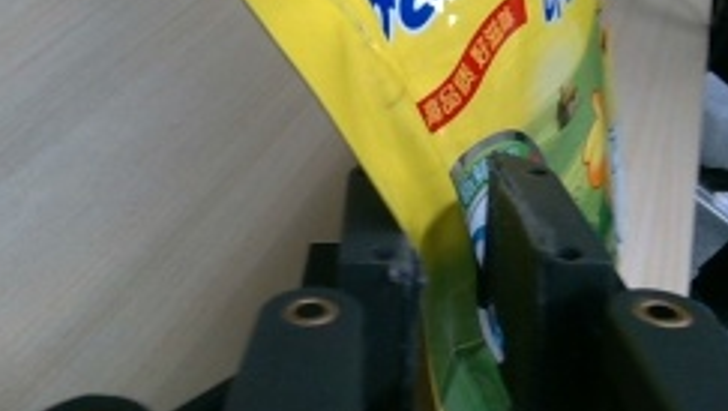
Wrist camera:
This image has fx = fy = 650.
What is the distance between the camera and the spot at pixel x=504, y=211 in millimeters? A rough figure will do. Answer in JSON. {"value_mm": 97}
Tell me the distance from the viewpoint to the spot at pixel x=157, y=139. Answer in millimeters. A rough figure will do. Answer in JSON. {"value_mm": 169}
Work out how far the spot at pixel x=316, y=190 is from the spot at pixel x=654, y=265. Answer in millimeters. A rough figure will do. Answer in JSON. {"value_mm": 127}
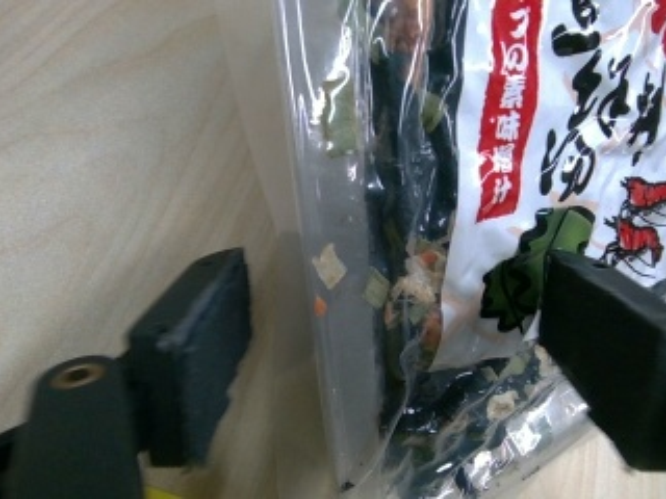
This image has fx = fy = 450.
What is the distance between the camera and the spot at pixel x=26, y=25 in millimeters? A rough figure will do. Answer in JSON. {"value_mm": 127}
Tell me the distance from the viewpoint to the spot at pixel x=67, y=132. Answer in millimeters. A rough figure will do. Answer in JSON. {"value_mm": 121}
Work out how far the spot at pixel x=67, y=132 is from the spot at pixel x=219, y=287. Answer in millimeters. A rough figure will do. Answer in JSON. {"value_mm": 74}
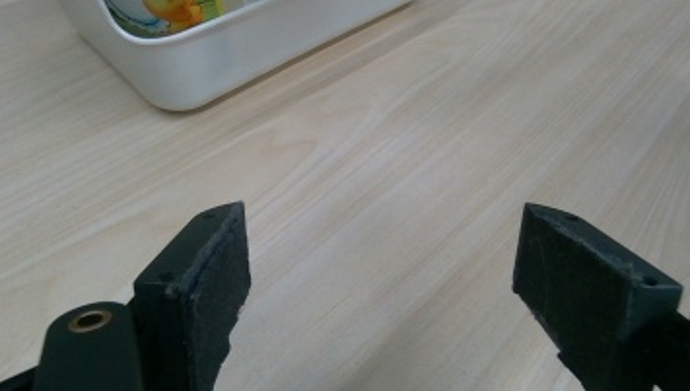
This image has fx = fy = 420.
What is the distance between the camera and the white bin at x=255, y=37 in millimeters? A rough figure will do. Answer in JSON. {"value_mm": 220}
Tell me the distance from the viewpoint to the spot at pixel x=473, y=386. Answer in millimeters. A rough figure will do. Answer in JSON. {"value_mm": 152}
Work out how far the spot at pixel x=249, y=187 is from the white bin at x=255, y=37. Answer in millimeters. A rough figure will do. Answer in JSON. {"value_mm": 80}
